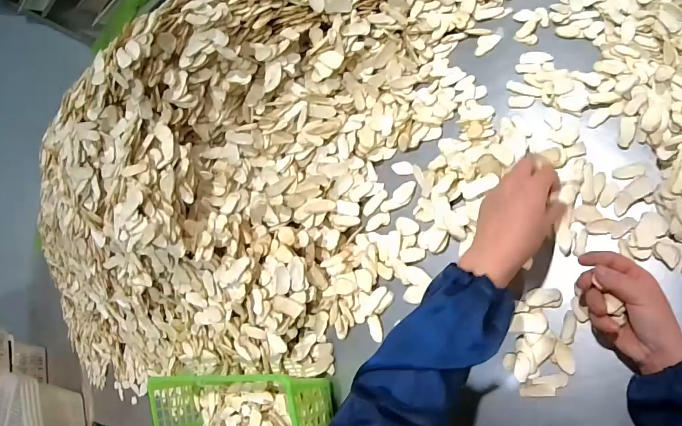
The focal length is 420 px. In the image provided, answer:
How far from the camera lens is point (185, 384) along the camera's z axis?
25.43 inches

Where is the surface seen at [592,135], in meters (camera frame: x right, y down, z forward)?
(0.283, -0.106, 0.420)

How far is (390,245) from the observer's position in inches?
19.94

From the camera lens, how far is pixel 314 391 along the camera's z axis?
487 millimetres

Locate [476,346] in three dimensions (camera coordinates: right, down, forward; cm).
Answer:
(11.5, 11.5, 32.9)

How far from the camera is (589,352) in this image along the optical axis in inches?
13.91

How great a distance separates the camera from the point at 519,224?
14.03 inches

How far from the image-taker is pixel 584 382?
0.35m

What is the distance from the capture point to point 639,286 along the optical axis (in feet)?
0.99

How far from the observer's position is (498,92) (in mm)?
497

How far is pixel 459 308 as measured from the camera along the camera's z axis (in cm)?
32.9

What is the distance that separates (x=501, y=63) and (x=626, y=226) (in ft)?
0.91

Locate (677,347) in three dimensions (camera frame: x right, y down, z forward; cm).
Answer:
(29.1, 10.9, 26.0)
